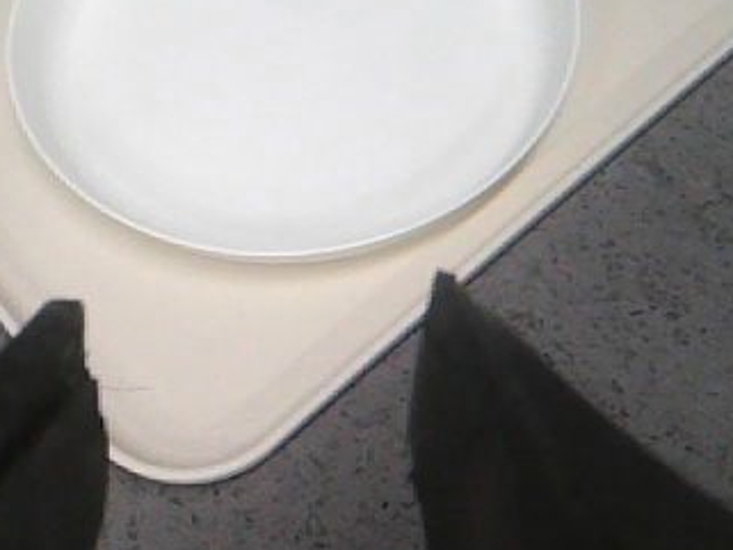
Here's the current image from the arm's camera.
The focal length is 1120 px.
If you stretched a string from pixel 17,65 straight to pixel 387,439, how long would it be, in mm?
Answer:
163
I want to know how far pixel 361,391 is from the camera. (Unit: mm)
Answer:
312
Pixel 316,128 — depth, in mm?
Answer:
349
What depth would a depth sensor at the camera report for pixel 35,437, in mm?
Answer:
96
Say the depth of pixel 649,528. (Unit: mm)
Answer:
82
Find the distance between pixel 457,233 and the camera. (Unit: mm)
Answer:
333
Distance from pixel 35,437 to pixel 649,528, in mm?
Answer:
49
